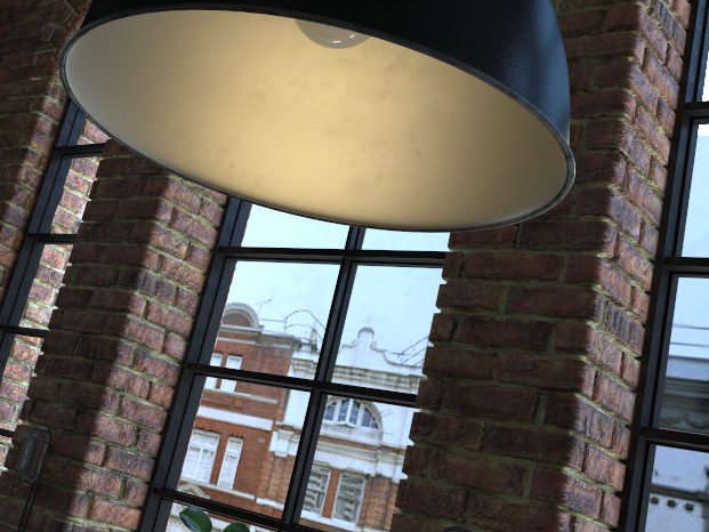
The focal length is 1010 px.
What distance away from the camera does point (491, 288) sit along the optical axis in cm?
203

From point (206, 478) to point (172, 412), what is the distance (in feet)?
0.67

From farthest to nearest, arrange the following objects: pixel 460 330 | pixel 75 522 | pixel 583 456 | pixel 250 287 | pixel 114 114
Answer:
pixel 250 287
pixel 75 522
pixel 460 330
pixel 583 456
pixel 114 114

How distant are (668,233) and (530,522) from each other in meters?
0.68

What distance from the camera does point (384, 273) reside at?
2.55m

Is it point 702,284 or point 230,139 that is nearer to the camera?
point 230,139

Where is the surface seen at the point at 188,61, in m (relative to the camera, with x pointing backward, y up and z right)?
(-1.22, 0.25, -0.20)

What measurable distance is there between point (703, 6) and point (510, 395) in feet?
3.28

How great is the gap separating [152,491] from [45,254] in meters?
0.90

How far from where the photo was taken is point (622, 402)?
6.61 ft

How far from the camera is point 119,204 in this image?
277 cm

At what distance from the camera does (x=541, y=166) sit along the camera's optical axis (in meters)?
1.11

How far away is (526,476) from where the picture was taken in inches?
73.7

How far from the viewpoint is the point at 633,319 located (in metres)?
2.05

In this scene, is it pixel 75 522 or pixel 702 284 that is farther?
pixel 75 522

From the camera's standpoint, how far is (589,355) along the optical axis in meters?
1.90

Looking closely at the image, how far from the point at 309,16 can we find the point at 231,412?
1.99 meters

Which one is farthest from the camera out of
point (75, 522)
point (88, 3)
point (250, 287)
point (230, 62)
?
point (88, 3)

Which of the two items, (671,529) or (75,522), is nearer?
(671,529)

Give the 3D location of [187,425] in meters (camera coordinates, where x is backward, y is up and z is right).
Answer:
(-2.73, -0.43, -0.45)

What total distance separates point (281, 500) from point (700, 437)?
0.97 metres

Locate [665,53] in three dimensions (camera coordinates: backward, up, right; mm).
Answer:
(-2169, 438, 623)

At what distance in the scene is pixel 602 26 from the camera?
211cm
